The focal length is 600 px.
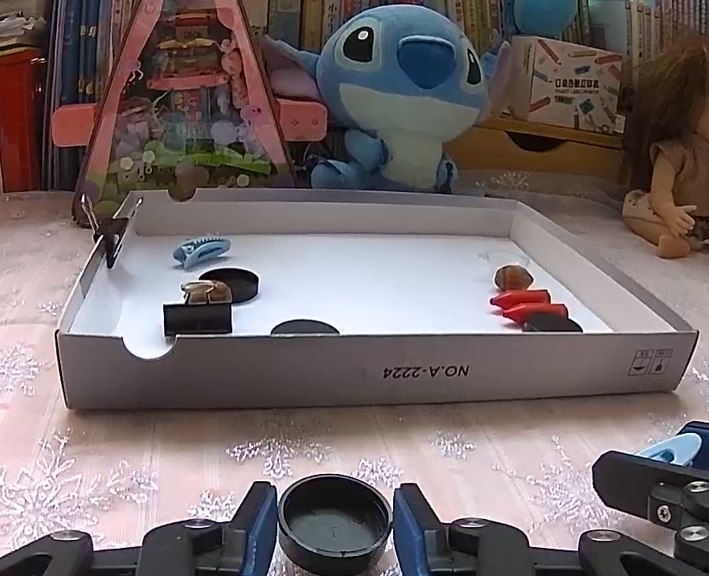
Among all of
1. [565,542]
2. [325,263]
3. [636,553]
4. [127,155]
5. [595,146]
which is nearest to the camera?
[636,553]

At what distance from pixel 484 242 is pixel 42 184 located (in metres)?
0.407

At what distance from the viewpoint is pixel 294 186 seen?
0.480 m

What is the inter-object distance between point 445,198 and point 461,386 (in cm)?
24.2

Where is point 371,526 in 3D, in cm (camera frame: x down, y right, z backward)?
(6.9, 0.5, -16.4)

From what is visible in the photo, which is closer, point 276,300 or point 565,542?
point 565,542

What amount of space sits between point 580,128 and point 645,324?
15.19 inches

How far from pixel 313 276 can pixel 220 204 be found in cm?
10.9

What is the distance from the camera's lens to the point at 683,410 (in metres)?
0.272

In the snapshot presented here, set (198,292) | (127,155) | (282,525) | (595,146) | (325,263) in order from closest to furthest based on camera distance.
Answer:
(282,525) → (198,292) → (325,263) → (127,155) → (595,146)

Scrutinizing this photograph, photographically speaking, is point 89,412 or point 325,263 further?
point 325,263

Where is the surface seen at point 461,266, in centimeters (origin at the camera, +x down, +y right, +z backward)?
(-1.6, 7.4, -41.6)

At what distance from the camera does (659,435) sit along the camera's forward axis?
0.821 feet

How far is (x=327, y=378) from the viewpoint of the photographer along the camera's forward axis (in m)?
0.238

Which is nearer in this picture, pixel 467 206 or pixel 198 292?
pixel 198 292

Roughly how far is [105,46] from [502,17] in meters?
0.427

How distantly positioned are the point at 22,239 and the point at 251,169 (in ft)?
0.618

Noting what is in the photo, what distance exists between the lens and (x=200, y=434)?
22.0 centimetres

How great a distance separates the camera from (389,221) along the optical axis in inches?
18.12

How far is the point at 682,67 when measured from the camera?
1.692ft

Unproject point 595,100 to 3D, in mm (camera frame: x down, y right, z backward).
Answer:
(-219, 274, -627)

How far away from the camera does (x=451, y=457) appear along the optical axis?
8.76 inches

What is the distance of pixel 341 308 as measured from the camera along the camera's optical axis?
33.5 cm
